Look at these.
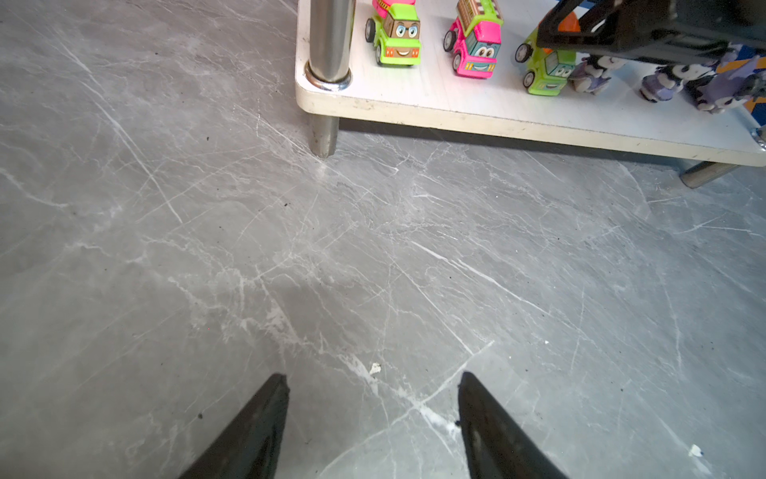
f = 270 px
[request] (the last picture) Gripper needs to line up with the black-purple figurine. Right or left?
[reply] Right.
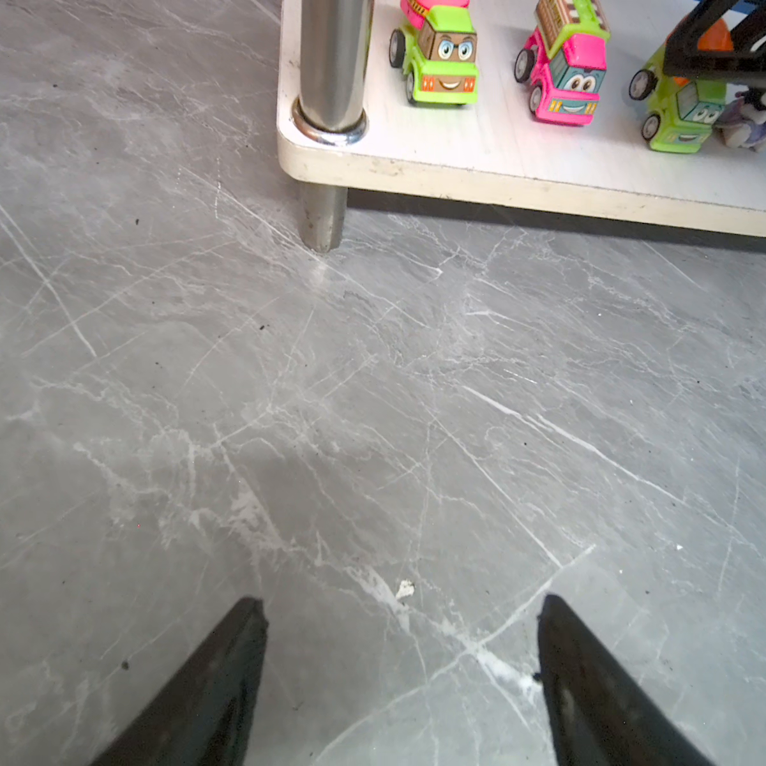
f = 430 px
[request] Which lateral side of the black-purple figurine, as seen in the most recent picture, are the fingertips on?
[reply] Left.
